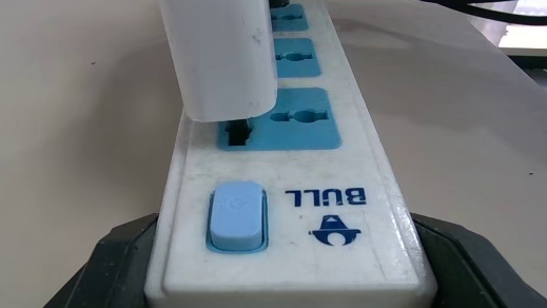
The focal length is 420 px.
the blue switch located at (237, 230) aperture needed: 0.5 in
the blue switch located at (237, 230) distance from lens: 3.3 in
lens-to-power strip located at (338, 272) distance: 3.1 in
